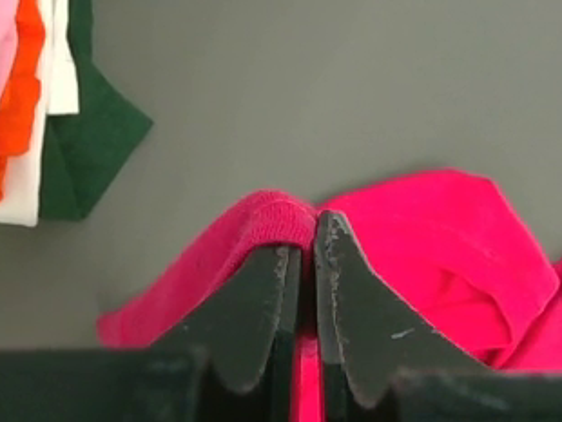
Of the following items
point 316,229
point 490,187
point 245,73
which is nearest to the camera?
point 316,229

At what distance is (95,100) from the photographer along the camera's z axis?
0.341 metres

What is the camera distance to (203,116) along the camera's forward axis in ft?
1.252

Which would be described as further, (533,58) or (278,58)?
(533,58)

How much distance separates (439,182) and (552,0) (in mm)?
218

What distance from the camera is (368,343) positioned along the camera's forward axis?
82 mm

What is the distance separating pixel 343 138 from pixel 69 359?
39.7cm

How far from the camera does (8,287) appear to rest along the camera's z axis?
1.062 ft

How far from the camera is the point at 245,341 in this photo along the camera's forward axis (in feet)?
0.274

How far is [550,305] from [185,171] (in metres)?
0.269

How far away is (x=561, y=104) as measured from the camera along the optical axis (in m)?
0.532

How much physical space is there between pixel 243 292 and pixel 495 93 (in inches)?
17.24

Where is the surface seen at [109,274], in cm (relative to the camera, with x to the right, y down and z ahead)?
(-8.2, 3.0, 34.7)

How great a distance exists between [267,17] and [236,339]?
1.151ft

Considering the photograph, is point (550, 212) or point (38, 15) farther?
point (550, 212)

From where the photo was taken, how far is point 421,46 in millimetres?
468

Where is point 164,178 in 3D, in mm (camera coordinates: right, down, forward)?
(-60, -17, 366)

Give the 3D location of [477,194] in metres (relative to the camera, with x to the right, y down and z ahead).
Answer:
(0.123, -0.011, 0.439)

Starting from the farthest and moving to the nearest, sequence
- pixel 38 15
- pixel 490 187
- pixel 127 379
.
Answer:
pixel 490 187, pixel 38 15, pixel 127 379

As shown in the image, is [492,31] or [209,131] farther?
[492,31]

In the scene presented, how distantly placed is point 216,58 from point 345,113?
0.291 ft

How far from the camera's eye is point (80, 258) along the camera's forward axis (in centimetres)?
34.1

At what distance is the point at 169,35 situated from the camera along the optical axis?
37.8 centimetres
